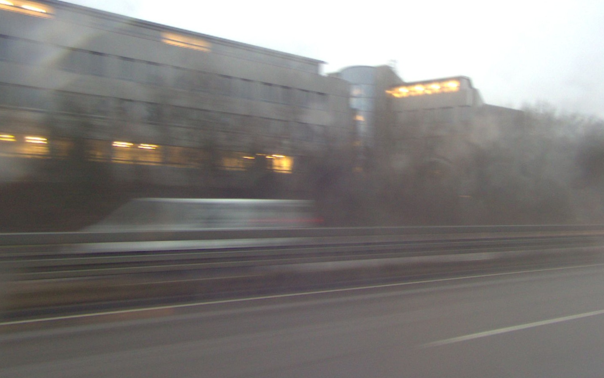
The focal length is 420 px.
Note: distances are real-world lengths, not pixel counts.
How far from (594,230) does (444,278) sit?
914 centimetres

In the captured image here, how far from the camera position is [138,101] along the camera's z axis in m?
43.2

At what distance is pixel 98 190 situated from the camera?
84.9 ft

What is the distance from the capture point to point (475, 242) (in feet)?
37.6

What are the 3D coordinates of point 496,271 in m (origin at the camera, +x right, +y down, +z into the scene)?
(5.05, 2.04, 10.44)

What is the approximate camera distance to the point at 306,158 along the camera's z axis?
106 feet

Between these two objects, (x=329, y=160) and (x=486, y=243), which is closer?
(x=486, y=243)

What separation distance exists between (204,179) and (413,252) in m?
19.2

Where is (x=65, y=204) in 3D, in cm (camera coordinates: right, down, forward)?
(-1338, 86, 2457)

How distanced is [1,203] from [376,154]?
25074 millimetres

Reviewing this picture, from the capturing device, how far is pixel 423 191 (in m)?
38.4

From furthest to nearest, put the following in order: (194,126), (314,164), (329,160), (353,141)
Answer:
(353,141)
(314,164)
(329,160)
(194,126)

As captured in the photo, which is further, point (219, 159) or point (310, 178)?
point (310, 178)

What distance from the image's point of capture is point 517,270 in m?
10.5

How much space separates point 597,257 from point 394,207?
77.0ft

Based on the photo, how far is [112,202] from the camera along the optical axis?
24.6 metres

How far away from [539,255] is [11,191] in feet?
80.8

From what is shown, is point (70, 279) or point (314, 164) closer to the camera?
point (70, 279)

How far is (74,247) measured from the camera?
7.66m

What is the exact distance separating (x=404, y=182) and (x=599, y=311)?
31.9 m

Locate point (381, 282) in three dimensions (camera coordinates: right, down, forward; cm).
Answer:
(173, 192, 881)

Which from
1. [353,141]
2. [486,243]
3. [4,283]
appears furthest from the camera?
[353,141]

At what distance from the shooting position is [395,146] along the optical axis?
33709mm
